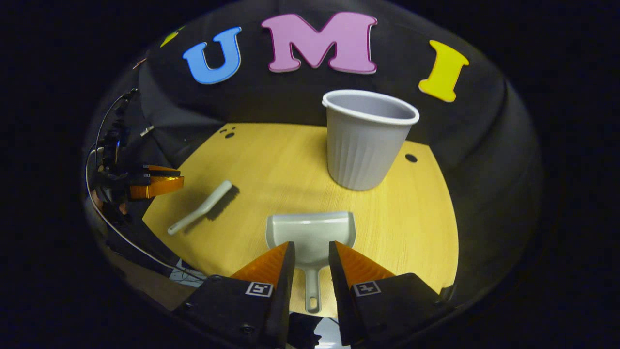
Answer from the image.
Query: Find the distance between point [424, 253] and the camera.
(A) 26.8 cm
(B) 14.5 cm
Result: A
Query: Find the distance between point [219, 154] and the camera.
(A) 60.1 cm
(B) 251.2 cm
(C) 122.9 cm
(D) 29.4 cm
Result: A
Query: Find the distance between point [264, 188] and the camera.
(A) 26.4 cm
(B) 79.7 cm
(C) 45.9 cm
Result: C
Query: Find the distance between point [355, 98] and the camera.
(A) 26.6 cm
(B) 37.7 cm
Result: B
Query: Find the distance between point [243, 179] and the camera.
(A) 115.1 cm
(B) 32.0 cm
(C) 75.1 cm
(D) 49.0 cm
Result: D
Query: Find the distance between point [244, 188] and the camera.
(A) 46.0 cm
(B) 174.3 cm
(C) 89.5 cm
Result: A
